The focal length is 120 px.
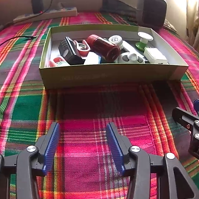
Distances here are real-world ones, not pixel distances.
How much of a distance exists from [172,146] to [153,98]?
73 millimetres

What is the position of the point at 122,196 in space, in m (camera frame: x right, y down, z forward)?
(0.025, 0.091, 0.088)

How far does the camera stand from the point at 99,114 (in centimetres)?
14.0

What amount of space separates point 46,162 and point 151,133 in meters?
0.115

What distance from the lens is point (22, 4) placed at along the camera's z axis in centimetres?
34.1

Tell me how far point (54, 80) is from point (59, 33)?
5.65 inches

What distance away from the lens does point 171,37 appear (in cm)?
35.9

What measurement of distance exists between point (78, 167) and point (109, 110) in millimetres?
73

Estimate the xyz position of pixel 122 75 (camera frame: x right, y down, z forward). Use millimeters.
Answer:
(31, -31, 159)

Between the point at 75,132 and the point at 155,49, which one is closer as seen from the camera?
the point at 75,132

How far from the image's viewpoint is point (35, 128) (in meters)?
0.119

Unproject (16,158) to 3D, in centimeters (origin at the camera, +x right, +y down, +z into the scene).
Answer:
(-5.6, 4.2, 6.3)

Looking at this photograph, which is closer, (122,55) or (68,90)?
(68,90)

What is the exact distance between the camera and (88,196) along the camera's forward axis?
0.086 metres

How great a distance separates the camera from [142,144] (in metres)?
0.123

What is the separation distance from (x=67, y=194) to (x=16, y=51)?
0.275 metres

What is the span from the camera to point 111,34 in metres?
0.248

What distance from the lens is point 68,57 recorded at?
16.0 cm

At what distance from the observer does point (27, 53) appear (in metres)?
0.203

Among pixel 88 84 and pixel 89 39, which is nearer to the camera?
pixel 88 84

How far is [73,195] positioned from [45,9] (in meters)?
0.608

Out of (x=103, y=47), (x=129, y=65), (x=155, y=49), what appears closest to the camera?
(x=129, y=65)

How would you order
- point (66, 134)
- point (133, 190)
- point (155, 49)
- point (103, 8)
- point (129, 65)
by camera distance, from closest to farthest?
point (133, 190)
point (66, 134)
point (129, 65)
point (155, 49)
point (103, 8)
